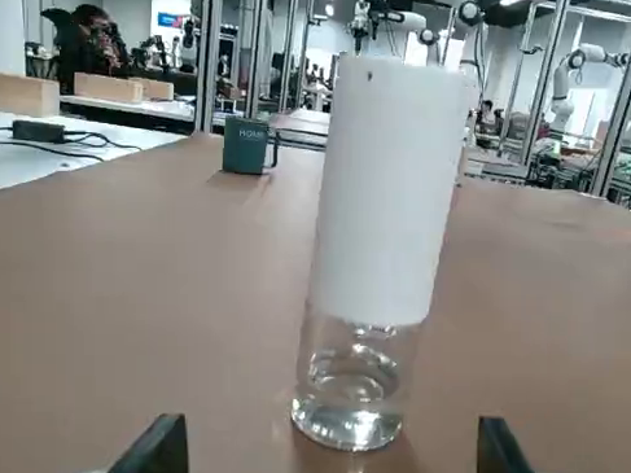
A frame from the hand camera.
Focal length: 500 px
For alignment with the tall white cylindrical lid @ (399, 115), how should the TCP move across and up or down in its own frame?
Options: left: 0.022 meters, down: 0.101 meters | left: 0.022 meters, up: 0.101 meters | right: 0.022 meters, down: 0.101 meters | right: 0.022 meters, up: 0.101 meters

right: 0.022 meters, up: 0.101 meters

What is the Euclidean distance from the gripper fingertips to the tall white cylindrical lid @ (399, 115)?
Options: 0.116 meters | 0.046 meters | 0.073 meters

0.116 meters

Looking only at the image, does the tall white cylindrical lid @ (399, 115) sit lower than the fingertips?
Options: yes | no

no

